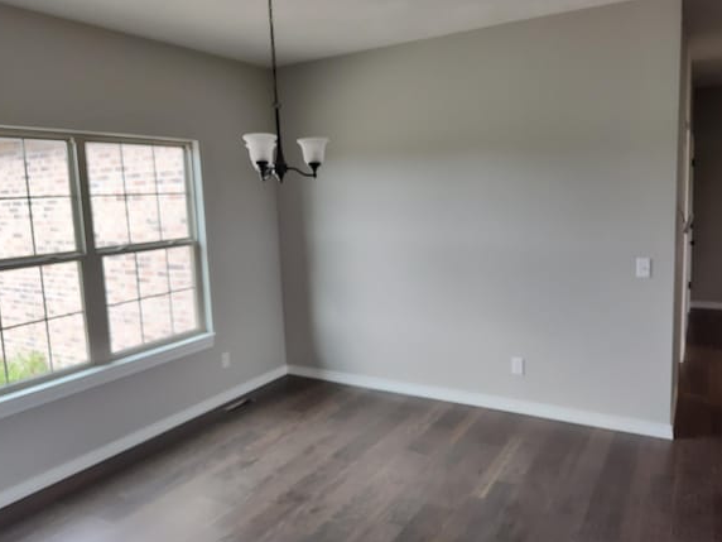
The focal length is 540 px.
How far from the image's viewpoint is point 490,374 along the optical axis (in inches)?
160

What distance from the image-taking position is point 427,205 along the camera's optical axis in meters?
4.14

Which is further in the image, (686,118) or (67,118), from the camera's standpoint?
(686,118)

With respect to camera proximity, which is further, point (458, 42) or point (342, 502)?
point (458, 42)

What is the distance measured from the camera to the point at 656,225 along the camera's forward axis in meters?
3.34

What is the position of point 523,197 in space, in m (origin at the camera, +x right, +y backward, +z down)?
(1.13, -3.76, -0.51)

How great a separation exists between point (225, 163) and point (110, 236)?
1102 mm

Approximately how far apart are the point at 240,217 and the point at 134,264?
997 mm

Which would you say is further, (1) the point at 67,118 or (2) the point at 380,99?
(2) the point at 380,99

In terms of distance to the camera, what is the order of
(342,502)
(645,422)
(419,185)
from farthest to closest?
1. (419,185)
2. (645,422)
3. (342,502)

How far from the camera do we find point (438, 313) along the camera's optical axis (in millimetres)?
4215

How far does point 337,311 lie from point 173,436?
163 cm

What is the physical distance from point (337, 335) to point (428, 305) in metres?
0.93

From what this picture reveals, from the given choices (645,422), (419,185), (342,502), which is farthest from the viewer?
(419,185)

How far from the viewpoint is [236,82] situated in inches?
172

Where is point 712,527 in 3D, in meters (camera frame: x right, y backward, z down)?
(1.66, -2.56, 1.21)

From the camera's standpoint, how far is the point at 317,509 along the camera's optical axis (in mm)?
2881

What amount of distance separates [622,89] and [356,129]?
1.96 meters

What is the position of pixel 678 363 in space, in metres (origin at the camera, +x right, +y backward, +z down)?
(2.50, -4.25, 0.72)

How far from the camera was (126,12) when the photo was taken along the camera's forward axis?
10.2 feet

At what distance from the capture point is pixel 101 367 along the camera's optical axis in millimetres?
3502

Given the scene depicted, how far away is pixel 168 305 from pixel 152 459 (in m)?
1.09

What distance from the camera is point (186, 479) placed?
10.6ft
